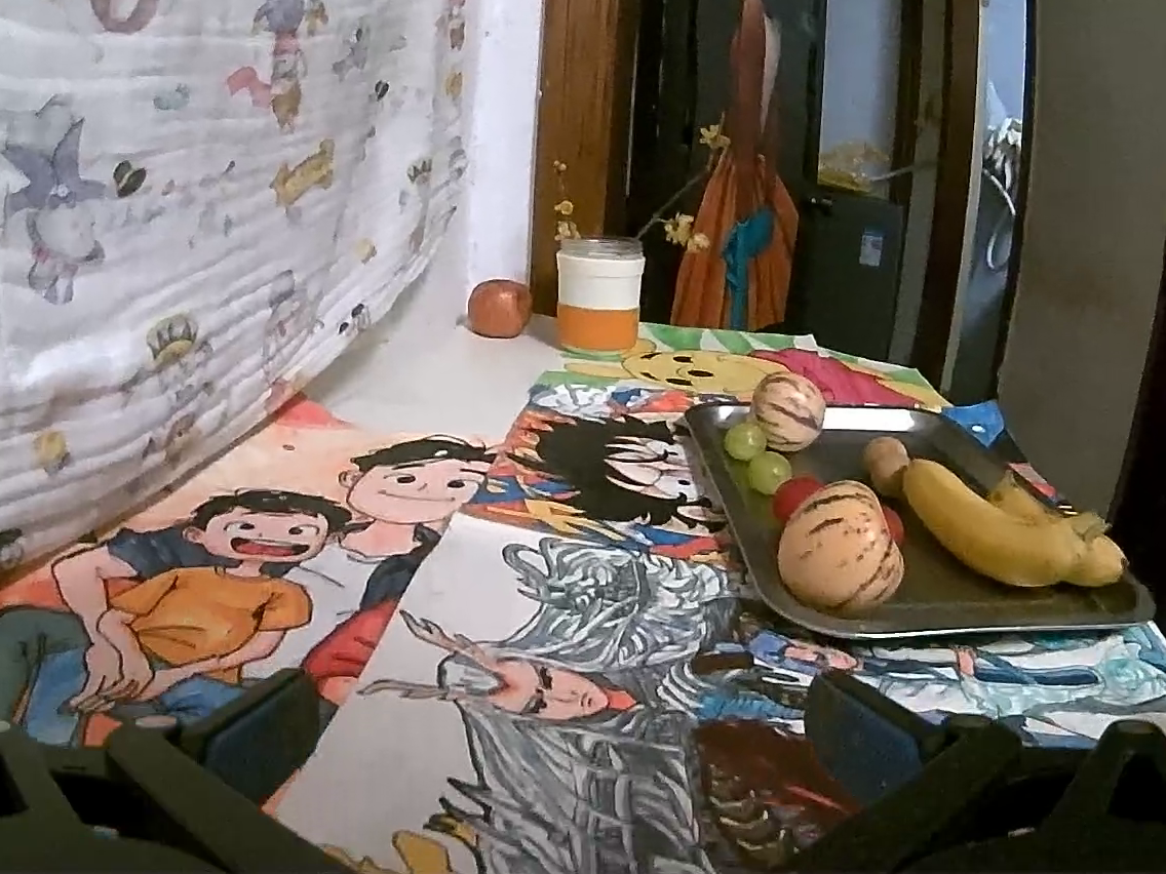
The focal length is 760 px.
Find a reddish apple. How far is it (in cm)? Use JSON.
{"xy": [499, 307], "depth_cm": 74.2}
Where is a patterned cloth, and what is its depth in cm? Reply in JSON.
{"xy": [42, 141], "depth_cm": 19.6}
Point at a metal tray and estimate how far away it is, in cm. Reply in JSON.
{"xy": [997, 614], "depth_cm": 28.4}
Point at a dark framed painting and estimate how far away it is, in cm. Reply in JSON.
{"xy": [745, 89], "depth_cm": 115.4}
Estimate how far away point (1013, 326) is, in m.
1.610
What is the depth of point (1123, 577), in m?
0.296
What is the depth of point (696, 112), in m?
1.024
